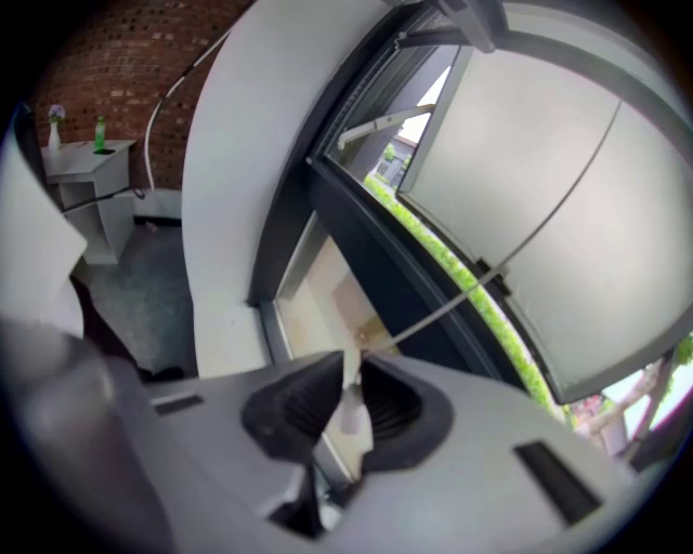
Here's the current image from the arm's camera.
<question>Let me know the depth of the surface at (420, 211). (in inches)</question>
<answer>18.2 inches</answer>
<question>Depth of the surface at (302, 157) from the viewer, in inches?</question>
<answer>13.3 inches</answer>
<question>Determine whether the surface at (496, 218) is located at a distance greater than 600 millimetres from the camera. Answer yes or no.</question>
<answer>no</answer>
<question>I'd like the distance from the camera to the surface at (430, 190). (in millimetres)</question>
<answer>451 millimetres</answer>
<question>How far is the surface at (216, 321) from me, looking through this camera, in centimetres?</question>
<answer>59.4 centimetres</answer>
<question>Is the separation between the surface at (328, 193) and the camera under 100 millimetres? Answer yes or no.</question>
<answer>no</answer>
